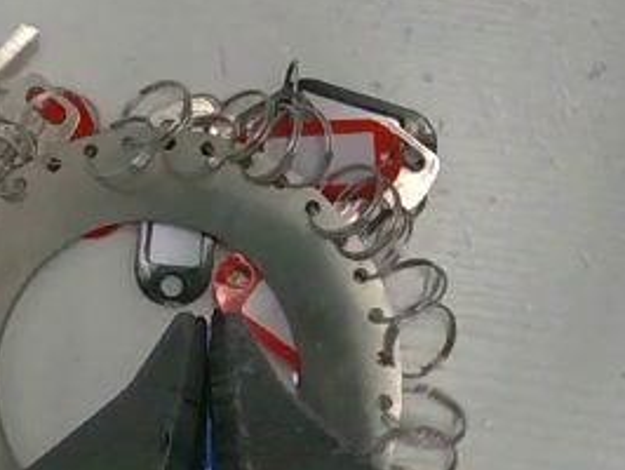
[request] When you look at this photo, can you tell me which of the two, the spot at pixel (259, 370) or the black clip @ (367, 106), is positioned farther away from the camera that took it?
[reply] the black clip @ (367, 106)
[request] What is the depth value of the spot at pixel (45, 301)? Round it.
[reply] 26 centimeters
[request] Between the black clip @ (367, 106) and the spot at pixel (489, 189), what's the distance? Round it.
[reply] 4 centimeters
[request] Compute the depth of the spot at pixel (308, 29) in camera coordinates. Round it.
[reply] 27 centimeters
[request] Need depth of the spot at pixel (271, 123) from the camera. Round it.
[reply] 26 centimeters
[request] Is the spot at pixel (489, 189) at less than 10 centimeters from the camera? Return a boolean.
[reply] false
